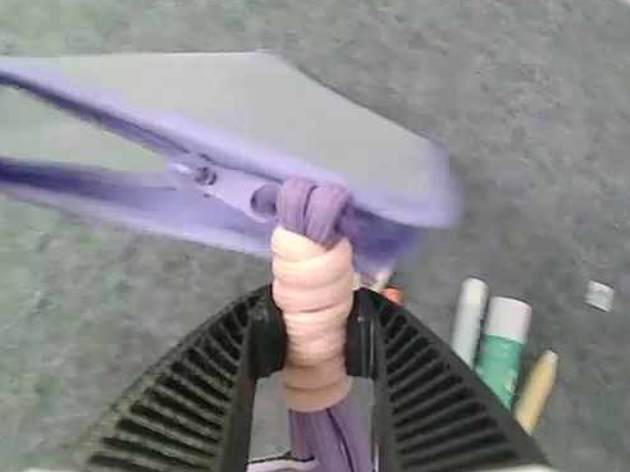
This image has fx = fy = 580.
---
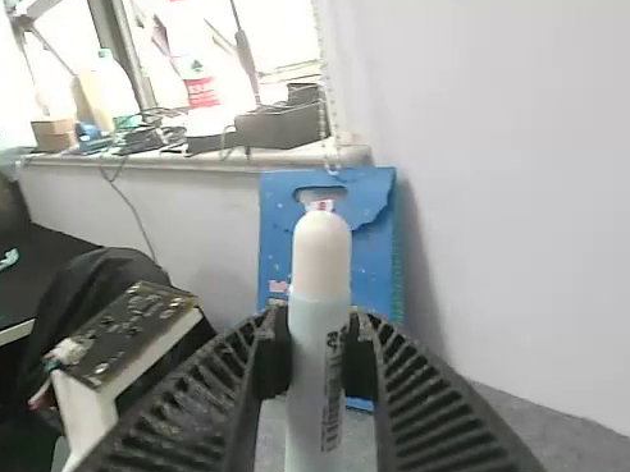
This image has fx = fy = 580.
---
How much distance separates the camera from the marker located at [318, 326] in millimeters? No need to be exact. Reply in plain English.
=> 121 mm or so.
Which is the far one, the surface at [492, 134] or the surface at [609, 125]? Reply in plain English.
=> I think the surface at [492, 134].
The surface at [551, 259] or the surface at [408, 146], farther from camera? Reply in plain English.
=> I think the surface at [408, 146].
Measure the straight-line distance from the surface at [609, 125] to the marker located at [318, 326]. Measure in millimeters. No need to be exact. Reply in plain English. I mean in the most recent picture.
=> Approximately 415 mm.
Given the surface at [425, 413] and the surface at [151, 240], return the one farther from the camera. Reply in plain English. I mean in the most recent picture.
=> The more distant is the surface at [151, 240].
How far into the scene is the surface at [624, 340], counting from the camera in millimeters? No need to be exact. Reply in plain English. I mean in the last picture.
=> Maybe 499 mm.
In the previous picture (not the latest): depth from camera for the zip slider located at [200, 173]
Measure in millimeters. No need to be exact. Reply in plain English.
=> Around 144 mm.
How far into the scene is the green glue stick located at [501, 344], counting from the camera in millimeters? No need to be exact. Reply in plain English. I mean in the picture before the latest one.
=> It's 306 mm away.
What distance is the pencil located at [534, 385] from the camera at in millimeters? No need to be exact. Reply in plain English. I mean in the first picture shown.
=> 313 mm from the camera.
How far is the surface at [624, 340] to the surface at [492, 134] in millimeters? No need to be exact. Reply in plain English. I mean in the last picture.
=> 213 mm
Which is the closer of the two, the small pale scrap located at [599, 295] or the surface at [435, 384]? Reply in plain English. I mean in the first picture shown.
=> The closer one is the surface at [435, 384].
